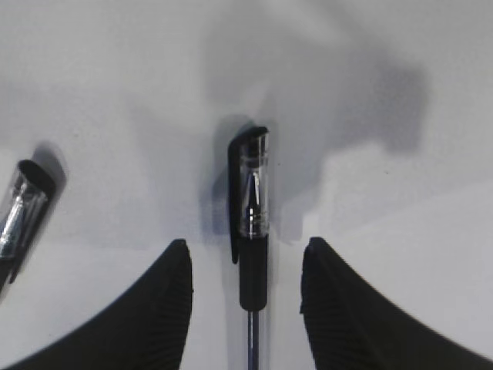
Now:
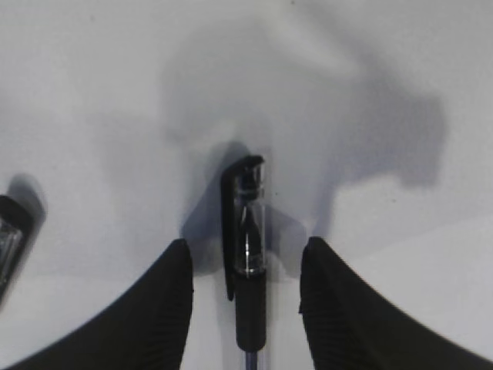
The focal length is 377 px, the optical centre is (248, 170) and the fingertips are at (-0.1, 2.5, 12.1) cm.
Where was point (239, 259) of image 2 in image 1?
[243, 223]
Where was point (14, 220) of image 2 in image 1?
[39, 184]
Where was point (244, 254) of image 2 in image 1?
[248, 218]
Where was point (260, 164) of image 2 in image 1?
[265, 134]
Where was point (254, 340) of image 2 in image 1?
[256, 300]
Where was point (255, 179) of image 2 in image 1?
[260, 147]
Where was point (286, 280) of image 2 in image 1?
[288, 242]
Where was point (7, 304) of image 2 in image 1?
[27, 266]
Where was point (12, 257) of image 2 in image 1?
[35, 219]
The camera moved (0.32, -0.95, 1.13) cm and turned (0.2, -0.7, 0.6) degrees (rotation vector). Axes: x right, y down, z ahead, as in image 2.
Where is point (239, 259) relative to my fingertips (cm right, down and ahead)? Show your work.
Match in image 1: (243, 223)
Lens distortion: small
Without the rotation = (243, 223) rotated by (-0.2, 0.7, -0.6) degrees = (248, 224)
Disparity in y = 224 − 259 = -35 px
Pixels from centre = 224 − 170 = 54 px
Depth = (focal length × move down − pixels from centre × move ahead) / disparity = (377 × (-0.95) − 54 × 1.13) / (-35) = (-358.15 − 61.02) / (-35) = -419.17 / (-35) = 12.0 cm
Right of the camera = (x − centre x) × depth / focal length = (239 − 248) × 12.0 / 377 = -0.3 cm
Down from the camera = (y − centre y) × depth / focal length = (259 − 170) × 12.0 / 377 = 2.8 cm
From the fingertips = (right, down, depth) − fingertips = (-0.3, 2.8, 12.0) − (-0.1, 2.5, 12.1) = (-0.2, 0.3, -0.1) cm
If I closed now, would that point be between the fingertips? yes
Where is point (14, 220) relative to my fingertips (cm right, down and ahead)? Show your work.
Match in image 1: (39, 184)
Lens distortion: small
Without the rotation = (39, 184) rotated by (-0.2, 0.7, -0.6) degrees = (45, 187)
Disparity in y = 187 − 220 = -33 px
Pixels from centre = 187 − 170 = 17 px
Depth = (focal length × move down − pixels from centre × move ahead) / disparity = (377 × (-0.95) − 17 × 1.13) / (-33) = (-358.15 − 19.21) / (-33) = -377.36 / (-33) = 11.4 cm
Right of the camera = (x − centre x) × depth / focal length = (14 − 248) × 11.4 / 377 = -7.1 cm
Down from the camera = (y − centre y) × depth / focal length = (220 − 170) × 11.4 / 377 = 1.5 cm
From the fingertips = (right, down, depth) − fingertips = (-7.1, 1.5, 11.4) − (-0.1, 2.5, 12.1) = (-7.0, -1.0, -0.7) cm
If I closed now, would that point be between the fingertips? no
